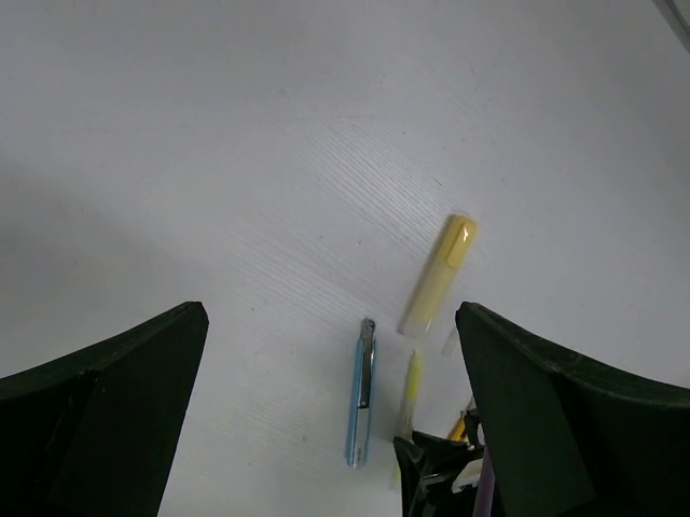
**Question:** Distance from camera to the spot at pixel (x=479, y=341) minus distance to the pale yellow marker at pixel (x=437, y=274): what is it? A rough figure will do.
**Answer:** around -10 inches

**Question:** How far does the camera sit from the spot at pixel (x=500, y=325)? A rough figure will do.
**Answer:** around 5 inches

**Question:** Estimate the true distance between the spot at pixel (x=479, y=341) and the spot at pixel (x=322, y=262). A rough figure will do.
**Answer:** around 9 inches

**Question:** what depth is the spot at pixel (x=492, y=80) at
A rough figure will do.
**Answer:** around 15 inches

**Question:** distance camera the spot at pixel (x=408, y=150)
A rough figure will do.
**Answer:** around 14 inches

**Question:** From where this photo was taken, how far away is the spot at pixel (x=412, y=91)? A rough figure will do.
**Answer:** around 14 inches

